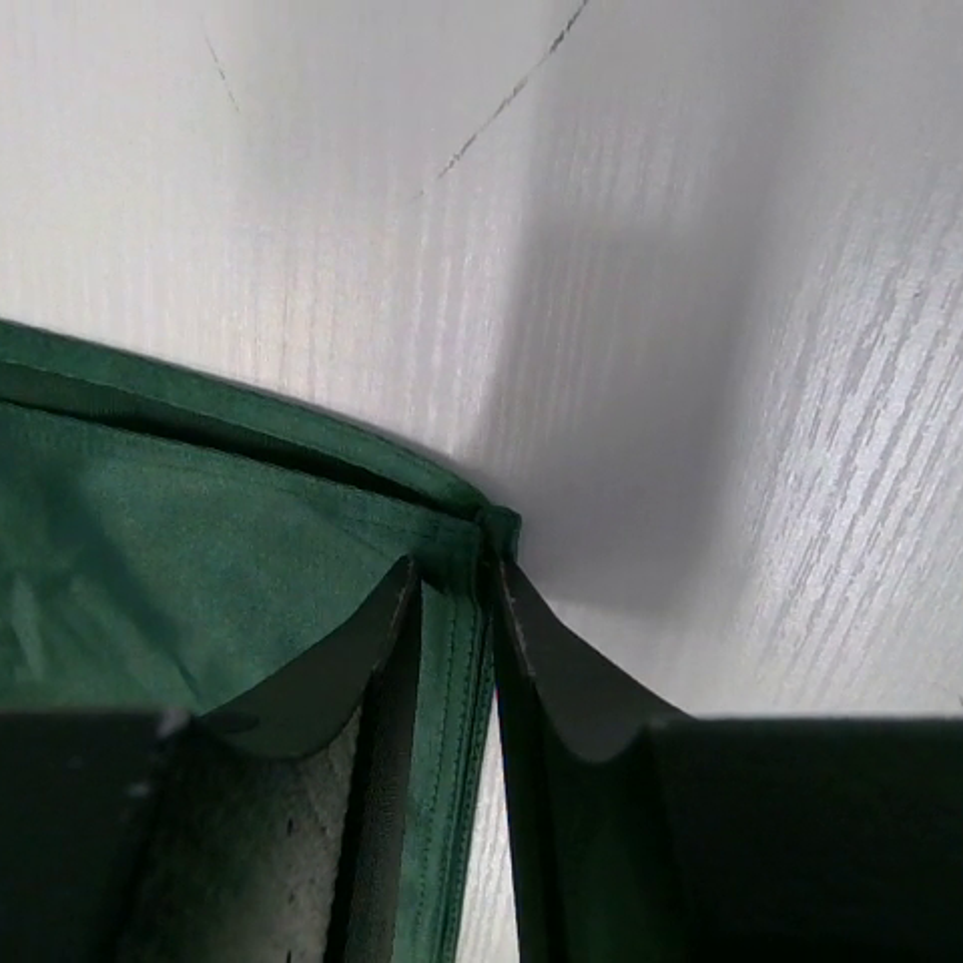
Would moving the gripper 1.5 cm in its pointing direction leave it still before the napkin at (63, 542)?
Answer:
Yes.
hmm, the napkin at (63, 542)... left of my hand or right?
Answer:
Left.
